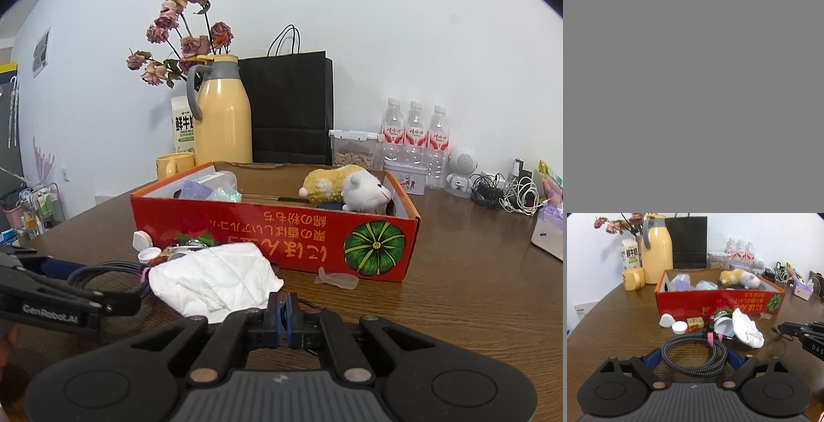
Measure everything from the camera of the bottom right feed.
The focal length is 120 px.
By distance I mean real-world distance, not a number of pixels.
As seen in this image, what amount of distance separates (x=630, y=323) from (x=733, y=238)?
719mm

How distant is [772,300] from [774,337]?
10.0cm

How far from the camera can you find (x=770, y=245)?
1.935ft

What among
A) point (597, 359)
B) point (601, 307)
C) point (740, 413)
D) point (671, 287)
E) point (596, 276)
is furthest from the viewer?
point (596, 276)

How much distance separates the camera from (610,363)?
7.5cm

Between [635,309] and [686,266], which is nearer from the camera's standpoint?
[635,309]

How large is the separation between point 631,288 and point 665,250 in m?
0.206

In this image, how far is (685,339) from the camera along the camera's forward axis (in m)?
0.172

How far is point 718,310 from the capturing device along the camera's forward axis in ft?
0.692

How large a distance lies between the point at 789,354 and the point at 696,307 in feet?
0.692

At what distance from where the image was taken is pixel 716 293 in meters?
0.223

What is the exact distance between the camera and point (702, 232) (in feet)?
1.554

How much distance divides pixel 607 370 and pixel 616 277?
822 mm

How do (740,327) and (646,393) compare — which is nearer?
(646,393)

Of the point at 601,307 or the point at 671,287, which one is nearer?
the point at 671,287

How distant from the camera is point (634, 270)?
438mm

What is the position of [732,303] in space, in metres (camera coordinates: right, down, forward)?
(0.079, -0.036, 0.243)

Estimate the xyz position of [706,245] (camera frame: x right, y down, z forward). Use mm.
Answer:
(57, -370, 514)

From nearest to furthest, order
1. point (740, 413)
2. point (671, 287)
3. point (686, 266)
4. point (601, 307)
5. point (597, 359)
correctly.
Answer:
point (740, 413) < point (597, 359) < point (671, 287) < point (601, 307) < point (686, 266)

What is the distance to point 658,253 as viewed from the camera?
0.408 metres

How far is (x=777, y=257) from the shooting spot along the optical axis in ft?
2.083

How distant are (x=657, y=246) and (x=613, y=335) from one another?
36.8cm

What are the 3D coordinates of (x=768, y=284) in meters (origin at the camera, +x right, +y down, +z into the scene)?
(0.233, -0.112, 0.315)
